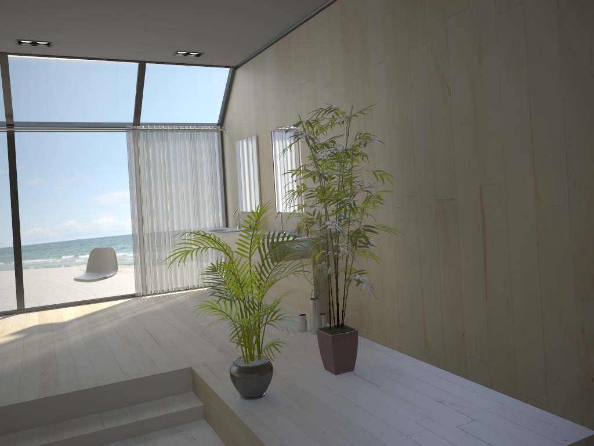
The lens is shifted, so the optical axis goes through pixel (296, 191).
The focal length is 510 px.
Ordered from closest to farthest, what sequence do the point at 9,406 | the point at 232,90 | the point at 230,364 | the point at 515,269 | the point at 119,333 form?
1. the point at 515,269
2. the point at 9,406
3. the point at 230,364
4. the point at 119,333
5. the point at 232,90

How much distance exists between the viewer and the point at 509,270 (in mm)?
2779

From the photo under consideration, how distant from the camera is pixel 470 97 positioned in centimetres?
296

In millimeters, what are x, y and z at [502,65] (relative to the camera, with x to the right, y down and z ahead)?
(1099, -679, 2751)

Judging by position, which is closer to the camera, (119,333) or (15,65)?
(119,333)

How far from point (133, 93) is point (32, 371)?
13516 mm

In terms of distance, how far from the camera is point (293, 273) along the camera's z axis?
2819 millimetres

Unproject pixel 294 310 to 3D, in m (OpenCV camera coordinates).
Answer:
(-0.02, 1.13, 4.88)

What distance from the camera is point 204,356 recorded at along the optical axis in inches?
151

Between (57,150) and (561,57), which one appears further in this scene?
(57,150)

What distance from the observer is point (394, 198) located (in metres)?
3.65

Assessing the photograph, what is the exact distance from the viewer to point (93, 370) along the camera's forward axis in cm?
366

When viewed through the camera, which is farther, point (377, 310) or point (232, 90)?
point (232, 90)

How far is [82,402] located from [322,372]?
155cm

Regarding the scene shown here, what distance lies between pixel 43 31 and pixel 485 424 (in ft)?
15.2

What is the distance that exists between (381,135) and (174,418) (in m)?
2.37

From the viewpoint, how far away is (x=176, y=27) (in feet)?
15.5

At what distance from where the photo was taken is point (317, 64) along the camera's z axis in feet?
14.8

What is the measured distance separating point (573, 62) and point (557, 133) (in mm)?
336

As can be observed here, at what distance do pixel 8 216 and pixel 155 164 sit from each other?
1060 cm

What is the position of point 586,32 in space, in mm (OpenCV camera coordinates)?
(1312, -723, 2325)

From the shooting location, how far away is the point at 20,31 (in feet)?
15.0

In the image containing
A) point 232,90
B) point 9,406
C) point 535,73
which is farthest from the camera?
point 232,90
